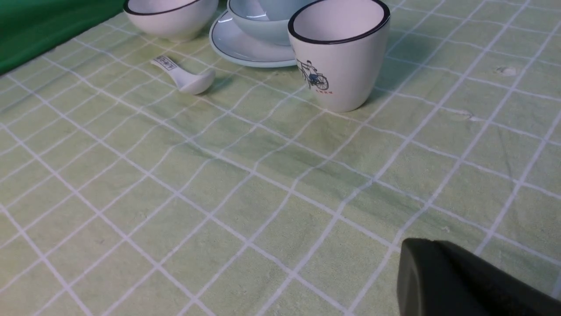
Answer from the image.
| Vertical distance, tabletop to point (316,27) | 2.3 in. |
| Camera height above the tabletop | 8.6 in. |
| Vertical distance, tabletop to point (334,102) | 0.6 in. |
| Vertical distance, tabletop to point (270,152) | 0.0 in. |
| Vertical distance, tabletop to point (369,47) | 2.6 in. |
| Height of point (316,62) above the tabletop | 2.3 in. |
